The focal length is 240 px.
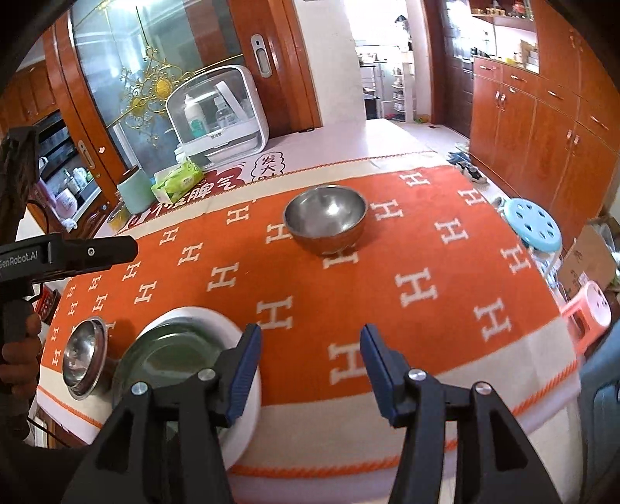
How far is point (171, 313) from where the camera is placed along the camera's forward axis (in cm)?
28.3

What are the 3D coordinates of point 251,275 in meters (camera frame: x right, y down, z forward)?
(-0.084, 0.012, 0.324)

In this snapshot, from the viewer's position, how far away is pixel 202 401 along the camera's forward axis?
6.2 cm

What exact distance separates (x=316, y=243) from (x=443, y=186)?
0.288 m

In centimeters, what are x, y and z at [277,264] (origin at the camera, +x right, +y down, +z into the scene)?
(-4.7, -0.3, 32.8)

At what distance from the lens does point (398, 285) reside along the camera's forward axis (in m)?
0.268

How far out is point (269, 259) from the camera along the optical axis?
0.338m

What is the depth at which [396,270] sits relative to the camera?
0.282 metres

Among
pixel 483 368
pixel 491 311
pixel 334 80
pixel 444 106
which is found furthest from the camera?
pixel 444 106

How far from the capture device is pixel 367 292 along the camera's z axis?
0.270 m

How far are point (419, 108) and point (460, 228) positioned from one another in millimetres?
3231

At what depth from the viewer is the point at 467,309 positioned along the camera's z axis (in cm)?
22.6

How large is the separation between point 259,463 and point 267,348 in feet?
0.427

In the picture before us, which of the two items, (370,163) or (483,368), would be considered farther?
(370,163)

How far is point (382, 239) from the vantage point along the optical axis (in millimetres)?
318

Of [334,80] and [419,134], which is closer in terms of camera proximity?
[334,80]

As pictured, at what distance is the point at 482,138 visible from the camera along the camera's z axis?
1390 millimetres

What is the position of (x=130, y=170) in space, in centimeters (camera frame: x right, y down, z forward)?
(-54.2, -29.1, 51.3)

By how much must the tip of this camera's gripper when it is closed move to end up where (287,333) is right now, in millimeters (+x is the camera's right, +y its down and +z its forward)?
(-28, 38, 129)

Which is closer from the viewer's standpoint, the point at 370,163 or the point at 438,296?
the point at 438,296

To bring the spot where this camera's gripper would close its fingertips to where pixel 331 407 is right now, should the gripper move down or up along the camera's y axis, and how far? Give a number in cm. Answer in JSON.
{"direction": "down", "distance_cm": 9.7}

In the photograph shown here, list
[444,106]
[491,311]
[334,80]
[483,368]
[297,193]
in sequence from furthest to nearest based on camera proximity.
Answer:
[444,106] > [334,80] > [297,193] > [491,311] > [483,368]

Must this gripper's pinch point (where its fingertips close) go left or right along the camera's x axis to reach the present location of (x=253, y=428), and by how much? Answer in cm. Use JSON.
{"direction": "left", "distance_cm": 5.5}

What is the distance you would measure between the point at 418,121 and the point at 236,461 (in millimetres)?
3585

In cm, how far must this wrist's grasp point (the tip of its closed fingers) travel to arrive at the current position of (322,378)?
11.6

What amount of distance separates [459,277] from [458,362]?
110 mm

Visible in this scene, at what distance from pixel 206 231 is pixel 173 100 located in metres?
0.451
